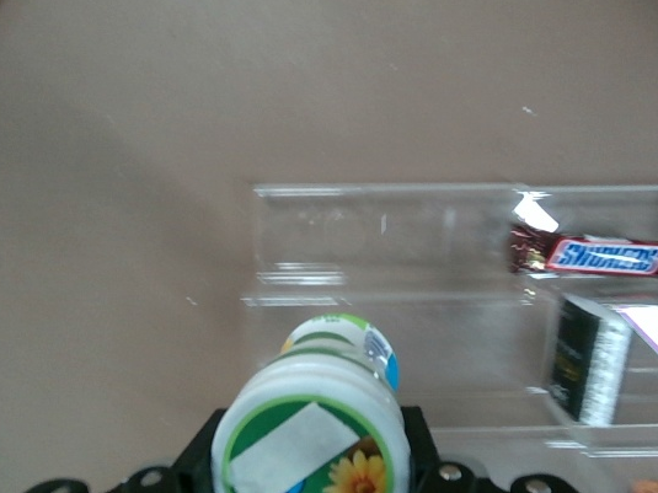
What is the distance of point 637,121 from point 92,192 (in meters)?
0.489

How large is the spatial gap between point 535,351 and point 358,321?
0.993 ft

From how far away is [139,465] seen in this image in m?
0.465

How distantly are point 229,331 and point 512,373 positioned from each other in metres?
0.269

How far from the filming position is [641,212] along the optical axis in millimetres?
416

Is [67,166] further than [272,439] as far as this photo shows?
Yes

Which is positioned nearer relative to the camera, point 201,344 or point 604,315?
point 604,315

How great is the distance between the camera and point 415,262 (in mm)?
429

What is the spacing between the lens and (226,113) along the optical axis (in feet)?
1.379

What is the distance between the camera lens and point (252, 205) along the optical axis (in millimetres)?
429

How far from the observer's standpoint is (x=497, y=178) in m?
0.418

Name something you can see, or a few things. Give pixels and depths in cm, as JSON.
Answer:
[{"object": "small white green-lidded gum bottle", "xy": [311, 465], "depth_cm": 12.1}]

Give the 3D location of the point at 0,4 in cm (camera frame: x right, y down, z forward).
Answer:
(-27.7, -20.5, 41.6)

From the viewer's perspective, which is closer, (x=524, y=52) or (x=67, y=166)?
(x=524, y=52)

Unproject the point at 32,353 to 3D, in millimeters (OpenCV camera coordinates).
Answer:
(-280, 102, 454)

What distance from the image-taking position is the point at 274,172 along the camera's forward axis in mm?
425

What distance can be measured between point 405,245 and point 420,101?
12.7 cm

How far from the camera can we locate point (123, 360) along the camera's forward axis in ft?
1.482
